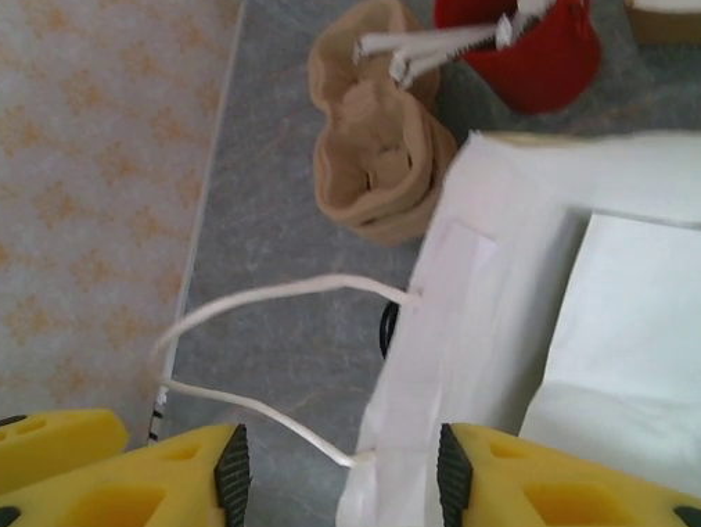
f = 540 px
point column 554, row 423 camera depth: 28.7 cm
point column 342, row 178 camera depth: 46.0 cm
point column 284, row 366 camera depth: 59.5 cm
point column 685, row 104 camera depth: 40.3 cm
